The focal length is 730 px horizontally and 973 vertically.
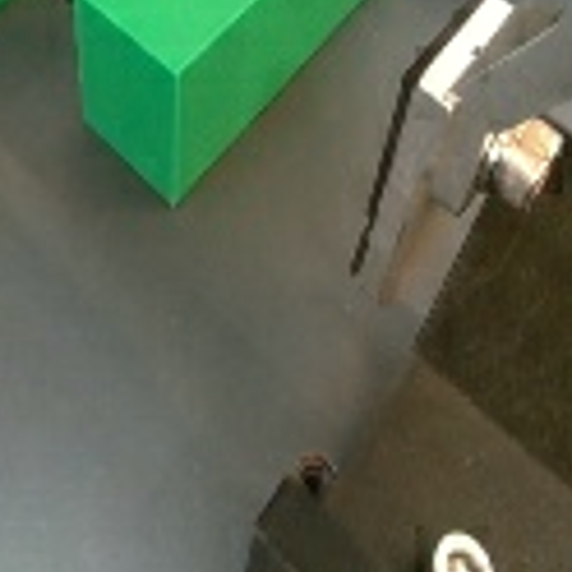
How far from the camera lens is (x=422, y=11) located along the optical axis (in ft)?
0.664

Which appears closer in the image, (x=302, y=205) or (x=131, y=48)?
(x=131, y=48)

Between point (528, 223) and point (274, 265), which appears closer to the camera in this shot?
point (528, 223)

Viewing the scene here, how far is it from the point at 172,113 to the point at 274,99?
0.043m

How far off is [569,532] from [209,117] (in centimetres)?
9.0

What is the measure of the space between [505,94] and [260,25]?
6.5cm

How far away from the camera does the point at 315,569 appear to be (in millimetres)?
79

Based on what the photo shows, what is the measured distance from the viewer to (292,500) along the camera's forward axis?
0.082m

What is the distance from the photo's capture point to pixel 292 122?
0.580 ft

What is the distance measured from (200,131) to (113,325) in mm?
36

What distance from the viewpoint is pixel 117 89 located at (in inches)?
5.95

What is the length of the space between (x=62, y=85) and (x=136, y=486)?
8.1 cm

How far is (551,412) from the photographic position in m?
0.136

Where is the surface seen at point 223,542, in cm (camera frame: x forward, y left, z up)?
(12.9, 1.1, -3.4)

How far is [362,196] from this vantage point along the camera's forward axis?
0.556 ft

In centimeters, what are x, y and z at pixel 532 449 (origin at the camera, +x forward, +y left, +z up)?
(13.8, -4.3, -2.2)

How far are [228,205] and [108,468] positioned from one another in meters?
0.054

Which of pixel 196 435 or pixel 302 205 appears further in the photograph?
pixel 302 205

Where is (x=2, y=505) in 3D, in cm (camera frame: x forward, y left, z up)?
(12.4, 5.0, -2.9)

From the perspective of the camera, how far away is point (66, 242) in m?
0.151

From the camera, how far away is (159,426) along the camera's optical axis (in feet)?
0.447
